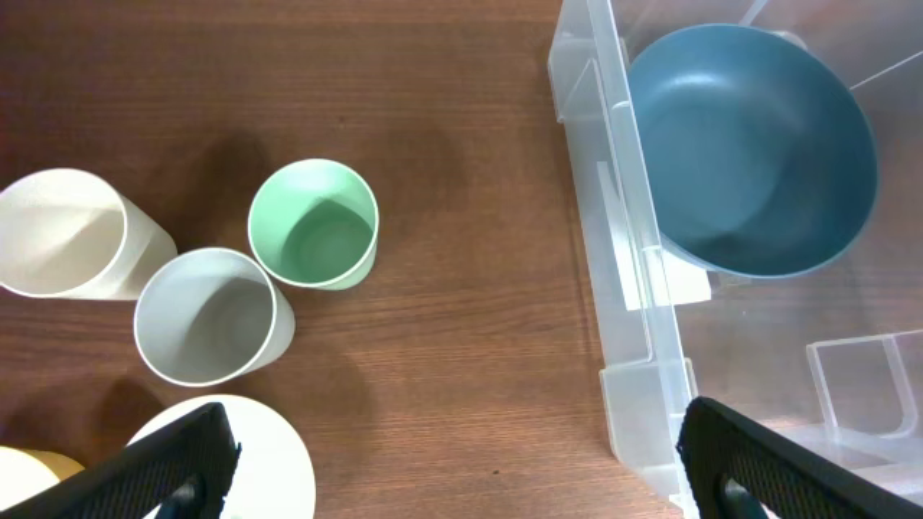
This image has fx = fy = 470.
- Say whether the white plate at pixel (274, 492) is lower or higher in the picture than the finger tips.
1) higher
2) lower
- 2
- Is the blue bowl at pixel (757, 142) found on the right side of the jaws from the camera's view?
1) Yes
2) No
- 1
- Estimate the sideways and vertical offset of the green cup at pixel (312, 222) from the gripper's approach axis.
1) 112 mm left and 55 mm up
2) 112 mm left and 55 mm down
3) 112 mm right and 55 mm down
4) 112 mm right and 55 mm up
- 2
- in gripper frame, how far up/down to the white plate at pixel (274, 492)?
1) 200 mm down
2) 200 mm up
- 1
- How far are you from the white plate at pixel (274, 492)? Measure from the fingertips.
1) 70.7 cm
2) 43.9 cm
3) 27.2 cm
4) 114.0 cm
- 3
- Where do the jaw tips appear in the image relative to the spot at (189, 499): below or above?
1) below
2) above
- 2
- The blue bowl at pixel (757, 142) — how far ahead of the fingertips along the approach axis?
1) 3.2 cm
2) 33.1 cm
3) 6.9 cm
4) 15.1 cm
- 2
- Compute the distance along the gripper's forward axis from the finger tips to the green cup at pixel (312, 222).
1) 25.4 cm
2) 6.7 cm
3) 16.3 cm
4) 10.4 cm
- 1
